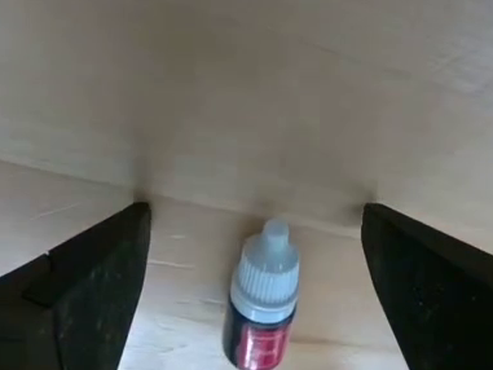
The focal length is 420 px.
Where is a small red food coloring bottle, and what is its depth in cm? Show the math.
Pixel: (265, 276)
Opposite edges: (231, 291), (295, 301)
Span in the image = √((295 - 231)² + (301 - 291)²) = 65 px
Real span ≈ 1.6 cm
Depth = focal length × real span / span in the image = 420 × 1.6 / 65 = 10.3 cm
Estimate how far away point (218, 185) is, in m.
0.105
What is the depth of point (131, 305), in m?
0.090
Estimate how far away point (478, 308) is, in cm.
6.4
